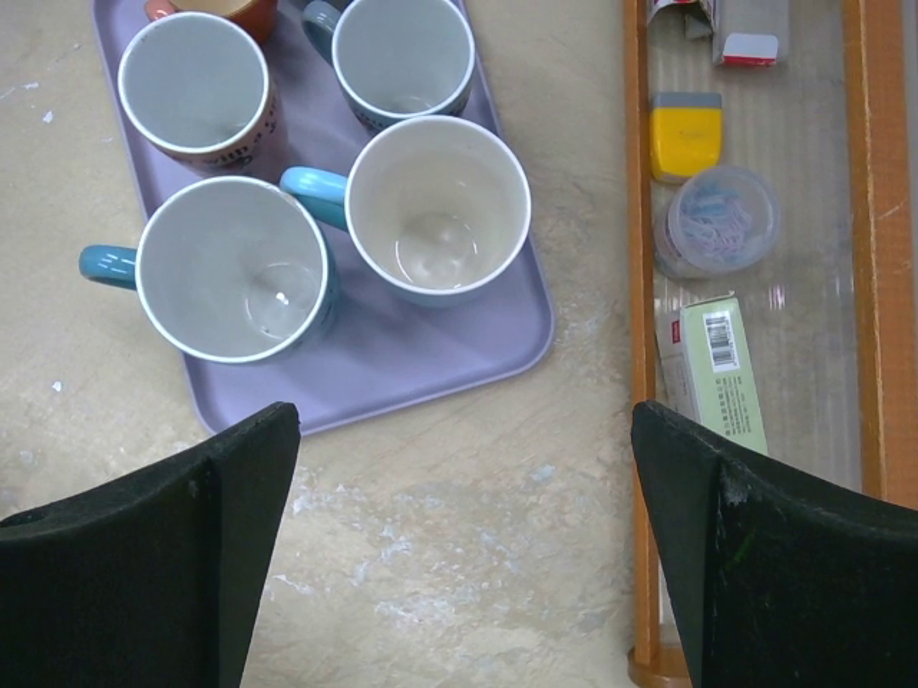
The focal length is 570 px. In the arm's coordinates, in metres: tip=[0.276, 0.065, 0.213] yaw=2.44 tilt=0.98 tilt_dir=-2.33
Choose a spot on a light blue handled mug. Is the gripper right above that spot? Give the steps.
Light blue handled mug: at (399, 56)
Where the gripper would land: (442, 405)
Offset right in the image: about -0.025 m
Offset up in the image: about 0.192 m
Image right, in the arm's axes = (cos(yaw), sin(yaw)) = (cos(2.44), sin(2.44)) = (-0.764, 0.645)
Image up, in the arm's axes = (-sin(yaw), cos(yaw)) = (-0.645, -0.764)
Move = offset right * image right + offset up * image up = -0.025 * (-0.764, 0.645) + 0.192 * (-0.645, -0.764) = (-0.105, -0.163) m
Target = tip + move = (0.276, 0.065) + (-0.105, -0.163) = (0.171, -0.098) m
Length of the move = sqrt((-0.105)^2 + (-0.163)^2) = 0.194 m
Lined up (within 0.02 m)? 0.194 >= 0.02, so no
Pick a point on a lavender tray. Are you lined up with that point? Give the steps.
Lavender tray: at (393, 354)
Where the gripper would land: (442, 405)
Offset right in the image: about -0.030 m
Offset up in the image: about 0.032 m
Image right, in the arm's axes = (cos(yaw), sin(yaw)) = (cos(2.44), sin(2.44)) = (-0.764, 0.645)
Image up, in the arm's axes = (-sin(yaw), cos(yaw)) = (-0.645, -0.764)
Move = offset right * image right + offset up * image up = -0.030 * (-0.764, 0.645) + 0.032 * (-0.645, -0.764) = (0.002, -0.044) m
Target = tip + move = (0.276, 0.065) + (0.002, -0.044) = (0.278, 0.021) m
Length of the move = sqrt(0.002^2 + (-0.044)^2) = 0.044 m
Lined up (within 0.02 m)? 0.044 >= 0.02, so no
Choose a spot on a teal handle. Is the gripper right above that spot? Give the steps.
Teal handle: at (103, 264)
Where the gripper would land: (442, 405)
Offset right in the image: about -0.155 m
Offset up in the image: about 0.066 m
Image right, in the arm's axes = (cos(yaw), sin(yaw)) = (cos(2.44), sin(2.44)) = (-0.764, 0.645)
Image up, in the arm's axes = (-sin(yaw), cos(yaw)) = (-0.645, -0.764)
Move = offset right * image right + offset up * image up = -0.155 * (-0.764, 0.645) + 0.066 * (-0.645, -0.764) = (0.076, -0.150) m
Target = tip + move = (0.276, 0.065) + (0.076, -0.150) = (0.352, -0.085) m
Length of the move = sqrt(0.076^2 + (-0.150)^2) = 0.168 m
Lined up (within 0.02 m)? 0.168 >= 0.02, so no
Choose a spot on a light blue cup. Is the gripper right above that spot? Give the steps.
Light blue cup: at (432, 204)
Where the gripper would land: (442, 405)
Offset right in the image: about -0.007 m
Offset up in the image: about 0.118 m
Image right, in the arm's axes = (cos(yaw), sin(yaw)) = (cos(2.44), sin(2.44)) = (-0.764, 0.645)
Image up, in the arm's axes = (-sin(yaw), cos(yaw)) = (-0.645, -0.764)
Move = offset right * image right + offset up * image up = -0.007 * (-0.764, 0.645) + 0.118 * (-0.645, -0.764) = (-0.071, -0.095) m
Target = tip + move = (0.276, 0.065) + (-0.071, -0.095) = (0.205, -0.030) m
Length of the move = sqrt((-0.071)^2 + (-0.095)^2) = 0.119 m
Lined up (within 0.02 m)? 0.119 >= 0.02, so no
